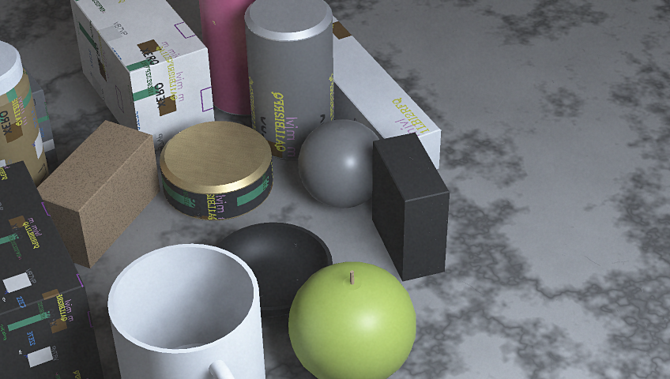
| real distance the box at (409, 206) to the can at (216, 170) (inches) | 6.5 |
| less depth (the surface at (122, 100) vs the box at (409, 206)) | box at (409, 206) |
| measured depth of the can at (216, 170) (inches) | 36.9 |
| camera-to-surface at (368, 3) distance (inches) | 45.9 |
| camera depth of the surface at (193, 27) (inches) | 44.9 |
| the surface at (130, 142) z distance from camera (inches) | 36.5 |
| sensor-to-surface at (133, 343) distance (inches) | 28.7 |
